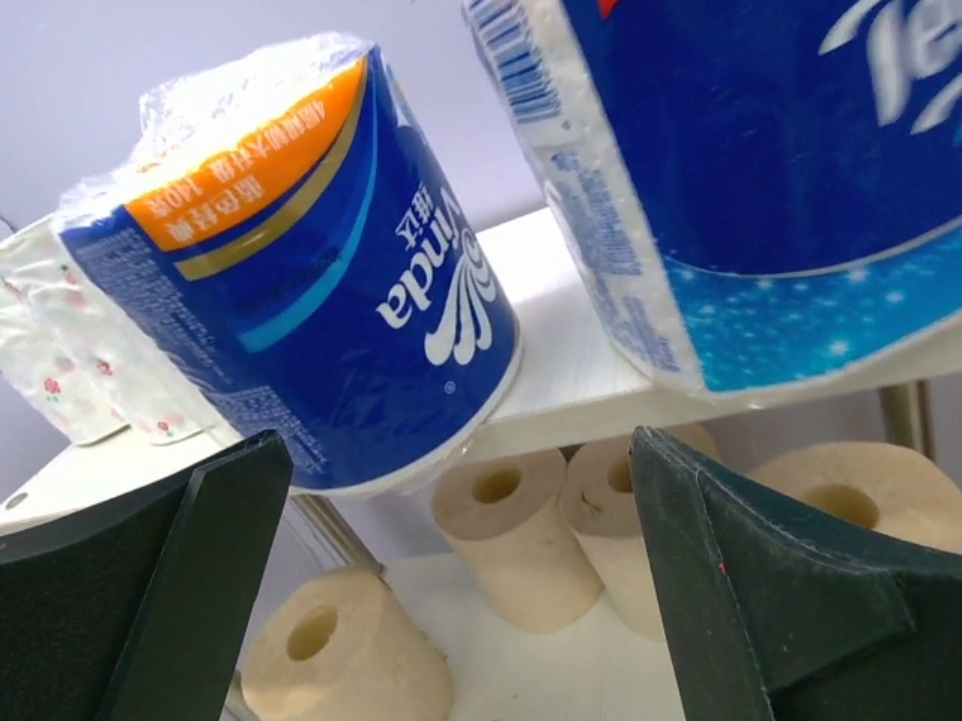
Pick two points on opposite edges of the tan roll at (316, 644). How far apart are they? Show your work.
Real size ~ 12.5 cm
Edges: (254, 644), (430, 644)
Size in the image = 430 - 254 = 176 px
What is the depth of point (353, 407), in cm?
16.5
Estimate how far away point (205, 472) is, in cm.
10.9
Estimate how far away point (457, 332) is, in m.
0.176
